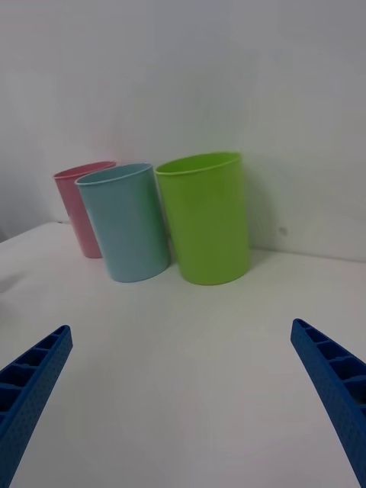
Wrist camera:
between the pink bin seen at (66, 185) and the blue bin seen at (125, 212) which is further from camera Of the pink bin seen at (66, 185) and the blue bin seen at (125, 212), the more distant from the viewpoint is the pink bin.
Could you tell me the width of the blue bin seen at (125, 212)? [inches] The blue bin seen at (125, 212) measures 5.5 in across.
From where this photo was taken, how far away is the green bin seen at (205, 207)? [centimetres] The camera sees the green bin seen at (205, 207) at a depth of 48.1 cm.
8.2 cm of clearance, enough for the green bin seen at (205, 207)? no
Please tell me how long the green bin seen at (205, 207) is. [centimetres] Judging from the image, the green bin seen at (205, 207) is about 25.1 cm long.
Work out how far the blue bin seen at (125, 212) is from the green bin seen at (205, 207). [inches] The blue bin seen at (125, 212) and the green bin seen at (205, 207) are 6.3 in apart.
